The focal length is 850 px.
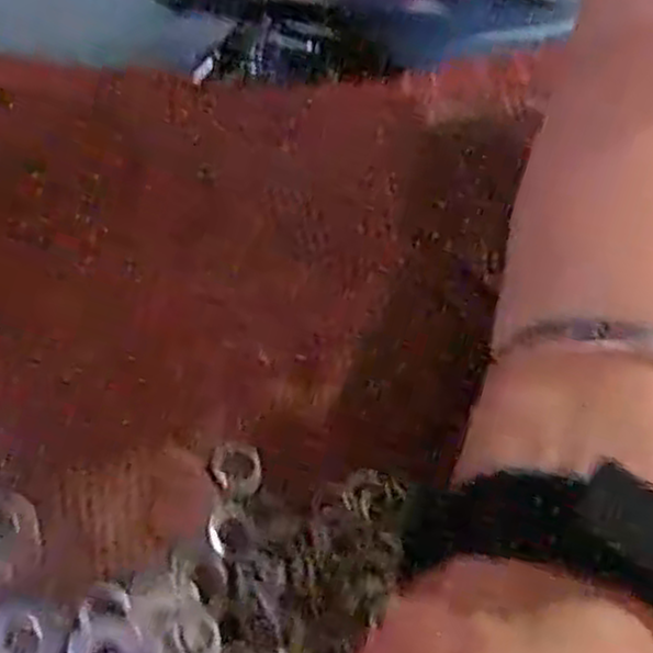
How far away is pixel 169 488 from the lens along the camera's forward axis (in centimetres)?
25.1

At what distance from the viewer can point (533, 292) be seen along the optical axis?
0.714 feet

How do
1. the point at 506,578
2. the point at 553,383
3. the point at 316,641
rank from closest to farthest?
the point at 506,578, the point at 553,383, the point at 316,641

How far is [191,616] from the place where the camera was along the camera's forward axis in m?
0.237

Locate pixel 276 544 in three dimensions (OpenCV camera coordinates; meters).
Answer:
(-0.014, 0.063, 0.245)

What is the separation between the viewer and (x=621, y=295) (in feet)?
0.689

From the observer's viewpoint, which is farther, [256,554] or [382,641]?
[256,554]

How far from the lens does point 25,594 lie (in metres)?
0.240

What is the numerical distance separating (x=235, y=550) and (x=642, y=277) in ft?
0.439

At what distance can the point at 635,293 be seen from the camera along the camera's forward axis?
210 mm

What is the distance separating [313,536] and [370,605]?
1.02 inches

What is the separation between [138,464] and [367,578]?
7.5 cm

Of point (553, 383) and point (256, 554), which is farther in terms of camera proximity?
point (256, 554)

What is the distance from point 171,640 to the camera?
235 millimetres

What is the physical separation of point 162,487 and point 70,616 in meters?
0.043

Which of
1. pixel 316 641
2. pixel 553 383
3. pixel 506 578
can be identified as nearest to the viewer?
pixel 506 578

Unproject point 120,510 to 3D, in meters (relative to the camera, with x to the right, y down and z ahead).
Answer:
(-0.060, 0.053, 0.248)

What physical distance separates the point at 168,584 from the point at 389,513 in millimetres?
66

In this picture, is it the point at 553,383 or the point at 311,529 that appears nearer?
the point at 553,383

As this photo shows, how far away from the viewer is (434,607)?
0.164m

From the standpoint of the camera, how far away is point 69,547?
24.4 cm

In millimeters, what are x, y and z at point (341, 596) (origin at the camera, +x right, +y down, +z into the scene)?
(4, 74, 235)
